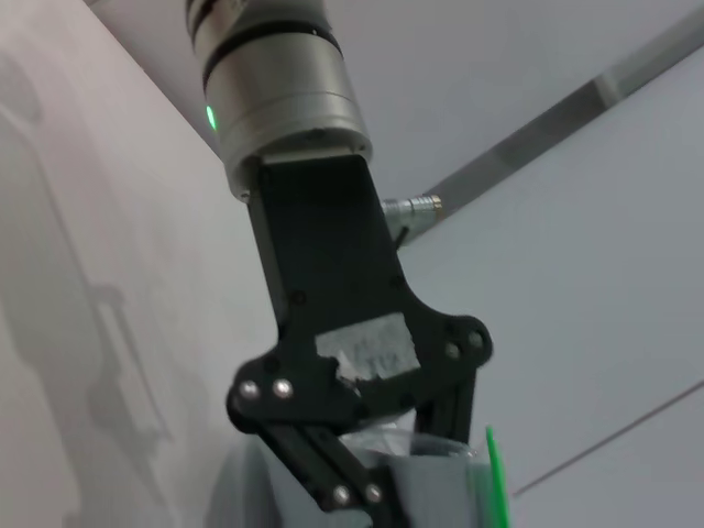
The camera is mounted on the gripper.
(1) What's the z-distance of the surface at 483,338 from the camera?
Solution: 22.1 cm
